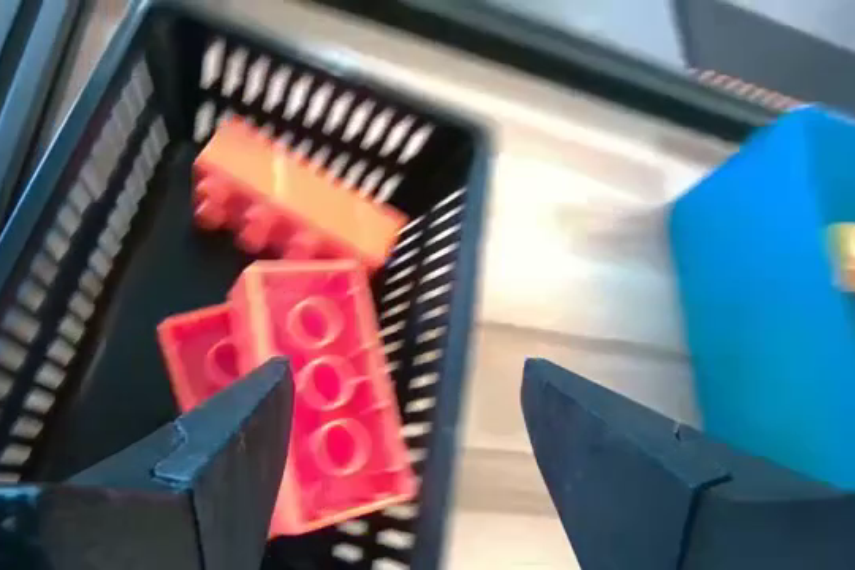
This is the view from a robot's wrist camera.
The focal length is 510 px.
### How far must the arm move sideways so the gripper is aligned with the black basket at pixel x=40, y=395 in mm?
99 left

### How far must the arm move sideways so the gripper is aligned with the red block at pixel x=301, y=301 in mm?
27 left

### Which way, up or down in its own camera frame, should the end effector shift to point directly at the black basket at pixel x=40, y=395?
down

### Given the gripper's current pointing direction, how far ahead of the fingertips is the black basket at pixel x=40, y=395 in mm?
24

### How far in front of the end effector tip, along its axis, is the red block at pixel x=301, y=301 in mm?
33

